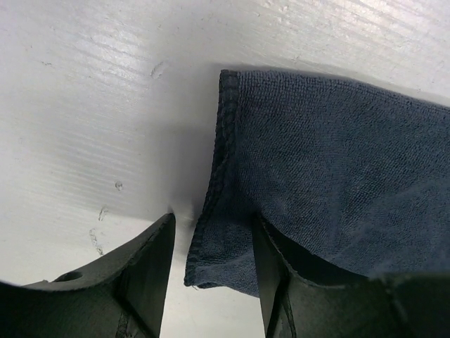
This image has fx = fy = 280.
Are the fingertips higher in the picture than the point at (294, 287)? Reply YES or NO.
YES
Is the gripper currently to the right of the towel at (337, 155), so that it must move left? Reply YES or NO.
NO
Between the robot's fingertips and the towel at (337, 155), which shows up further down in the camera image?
the robot's fingertips
